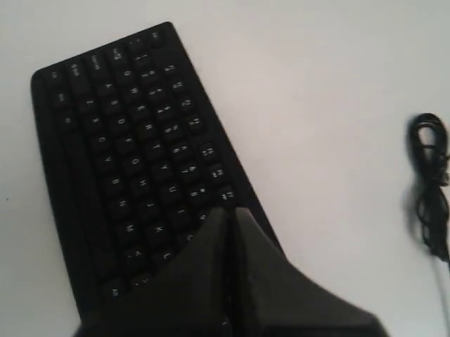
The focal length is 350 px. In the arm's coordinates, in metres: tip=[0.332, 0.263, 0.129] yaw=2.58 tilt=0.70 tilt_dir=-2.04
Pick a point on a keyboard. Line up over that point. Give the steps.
Keyboard: at (139, 159)
Spot straight below the gripper: (236, 264)
Gap right in the image ≈ -0.074 m
Gap up in the image ≈ 0.076 m
Image right, in the arm's axes = (cos(yaw), sin(yaw)) = (cos(2.58), sin(2.58)) = (-0.846, 0.533)
Image up, in the arm's axes = (-sin(yaw), cos(yaw)) = (-0.533, -0.846)
Move = gap right * image right + gap up * image up = -0.074 * (-0.846, 0.533) + 0.076 * (-0.533, -0.846) = (0.022, -0.104) m
New position = tip + move = (0.332, 0.263) + (0.022, -0.104) = (0.354, 0.159) m
Distance to move = sqrt(0.022^2 + (-0.104)^2) = 0.106 m
Lined up to begin with (within 0.02 m)? 0.106 >= 0.02, so no
